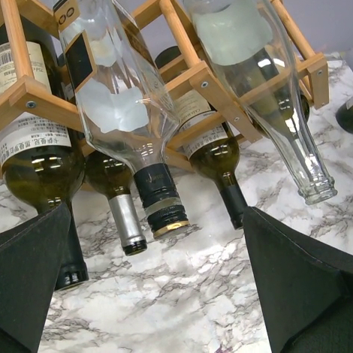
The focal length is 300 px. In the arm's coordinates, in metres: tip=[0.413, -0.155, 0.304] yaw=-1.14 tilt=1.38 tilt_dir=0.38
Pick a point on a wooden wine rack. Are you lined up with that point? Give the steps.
Wooden wine rack: at (40, 101)
Spot straight below the gripper: (108, 289)
Gap right in the picture ≈ -0.080 m
Gap up in the picture ≈ 0.099 m
Picture right, in the arm's axes = (cos(yaw), sin(yaw)) = (cos(-1.14), sin(-1.14)) = (0.418, -0.909)
Picture up, in the arm's axes = (-sin(yaw), cos(yaw)) = (0.909, 0.418)
Move = gap right × picture right + gap up × picture up = -0.080 × (0.418, -0.909) + 0.099 × (0.909, 0.418) = (0.057, 0.114) m
Goal = tip + move = (0.413, -0.155) + (0.057, 0.114) = (0.470, -0.041) m
Distance to move = √(0.057² + 0.114²) = 0.127 m
Lined up (within 0.02 m)? 0.127 ≥ 0.02, so no
